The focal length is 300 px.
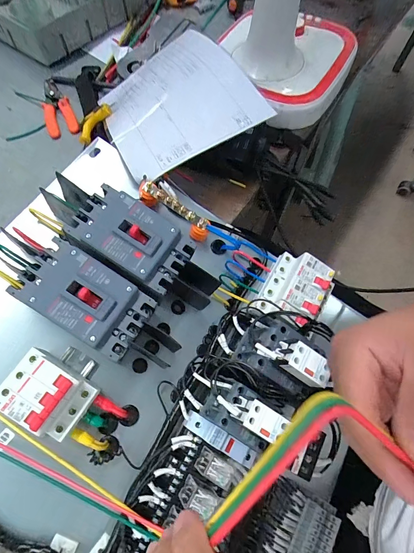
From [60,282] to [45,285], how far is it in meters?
0.016

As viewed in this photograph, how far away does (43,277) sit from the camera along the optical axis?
30.2 centimetres

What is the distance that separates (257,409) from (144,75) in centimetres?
54.3

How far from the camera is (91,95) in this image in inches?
22.02

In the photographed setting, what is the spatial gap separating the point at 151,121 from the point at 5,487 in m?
0.477

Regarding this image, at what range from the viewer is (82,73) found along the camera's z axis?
1.901 ft

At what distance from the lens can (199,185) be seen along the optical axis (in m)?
0.478

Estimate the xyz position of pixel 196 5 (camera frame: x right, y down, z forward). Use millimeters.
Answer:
(-26, -634, 726)

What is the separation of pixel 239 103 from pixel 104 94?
0.982 feet

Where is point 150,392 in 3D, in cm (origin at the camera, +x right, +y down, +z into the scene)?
(-6.9, 14.0, 35.0)

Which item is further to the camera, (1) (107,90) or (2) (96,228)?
(1) (107,90)

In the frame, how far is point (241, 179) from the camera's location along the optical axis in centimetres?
47.6

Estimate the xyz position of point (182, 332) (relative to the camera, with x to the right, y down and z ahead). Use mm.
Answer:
(-32, 72, 376)

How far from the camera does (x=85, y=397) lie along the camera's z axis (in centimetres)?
28.5

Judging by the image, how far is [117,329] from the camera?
30.5cm

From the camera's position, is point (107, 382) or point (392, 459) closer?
point (392, 459)

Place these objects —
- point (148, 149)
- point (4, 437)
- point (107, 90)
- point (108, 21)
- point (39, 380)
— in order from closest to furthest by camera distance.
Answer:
point (39, 380)
point (4, 437)
point (148, 149)
point (107, 90)
point (108, 21)

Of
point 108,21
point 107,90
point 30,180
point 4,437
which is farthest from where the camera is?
point 108,21

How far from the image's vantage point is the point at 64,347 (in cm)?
33.6

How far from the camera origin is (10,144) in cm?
51.7

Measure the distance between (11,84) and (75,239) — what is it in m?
0.483

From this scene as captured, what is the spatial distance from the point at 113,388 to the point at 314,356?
227 millimetres

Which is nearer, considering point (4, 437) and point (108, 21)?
point (4, 437)
